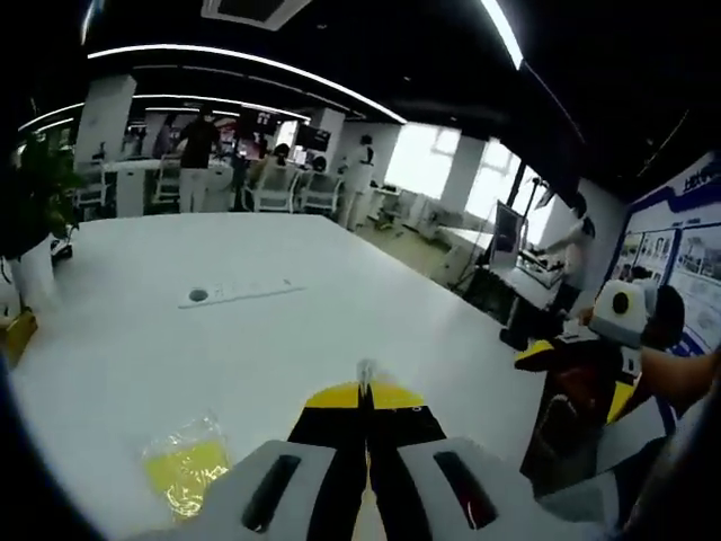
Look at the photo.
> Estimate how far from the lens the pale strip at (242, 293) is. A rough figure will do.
The pale strip at (242, 293) sits 44 cm from the camera.
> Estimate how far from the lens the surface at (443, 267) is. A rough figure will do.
The surface at (443, 267) sits 356 cm from the camera.
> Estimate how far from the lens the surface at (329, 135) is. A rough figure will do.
The surface at (329, 135) sits 336 cm from the camera.
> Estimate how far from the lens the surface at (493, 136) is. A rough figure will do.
The surface at (493, 136) sits 390 cm from the camera.
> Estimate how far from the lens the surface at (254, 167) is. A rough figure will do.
The surface at (254, 167) sits 243 cm from the camera.
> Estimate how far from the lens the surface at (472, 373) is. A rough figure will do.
The surface at (472, 373) sits 41 cm from the camera.
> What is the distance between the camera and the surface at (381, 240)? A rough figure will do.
In camera coordinates, the surface at (381, 240) has a depth of 400 cm.
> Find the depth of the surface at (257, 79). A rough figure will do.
In this image, the depth of the surface at (257, 79) is roughly 353 cm.
